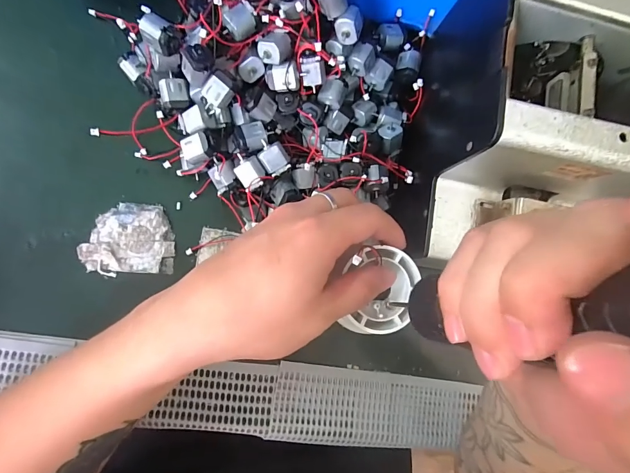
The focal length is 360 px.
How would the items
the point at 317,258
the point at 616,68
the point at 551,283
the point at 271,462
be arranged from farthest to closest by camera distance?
the point at 271,462 → the point at 616,68 → the point at 317,258 → the point at 551,283

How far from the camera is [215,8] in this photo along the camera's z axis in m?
0.236

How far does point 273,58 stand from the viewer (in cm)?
25.1

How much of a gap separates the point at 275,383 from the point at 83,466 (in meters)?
0.129

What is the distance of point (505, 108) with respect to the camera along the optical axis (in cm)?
18.1

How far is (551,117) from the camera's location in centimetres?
18.4

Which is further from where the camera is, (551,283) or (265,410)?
(265,410)

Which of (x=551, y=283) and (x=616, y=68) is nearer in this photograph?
(x=551, y=283)

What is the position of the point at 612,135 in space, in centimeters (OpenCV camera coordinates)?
(15.5, -5.3, 19.0)

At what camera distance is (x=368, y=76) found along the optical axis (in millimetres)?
287

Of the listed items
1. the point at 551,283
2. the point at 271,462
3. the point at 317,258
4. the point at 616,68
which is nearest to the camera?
the point at 551,283

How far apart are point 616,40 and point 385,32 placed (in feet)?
0.503

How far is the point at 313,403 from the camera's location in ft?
0.958

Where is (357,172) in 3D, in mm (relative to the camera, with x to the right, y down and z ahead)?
(31, -47, 265)

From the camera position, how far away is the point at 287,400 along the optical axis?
0.286 m

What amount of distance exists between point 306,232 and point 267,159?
0.099 meters

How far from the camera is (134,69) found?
27.3cm

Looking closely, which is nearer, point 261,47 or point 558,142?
point 558,142

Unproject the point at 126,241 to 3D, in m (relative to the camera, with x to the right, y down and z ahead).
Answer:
(-0.142, 0.004, 0.275)

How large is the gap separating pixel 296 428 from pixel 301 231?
0.185 metres

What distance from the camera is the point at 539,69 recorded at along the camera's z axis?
25.4cm

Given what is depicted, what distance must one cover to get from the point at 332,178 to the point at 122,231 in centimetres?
16.3

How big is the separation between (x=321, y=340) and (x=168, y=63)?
9.35 inches
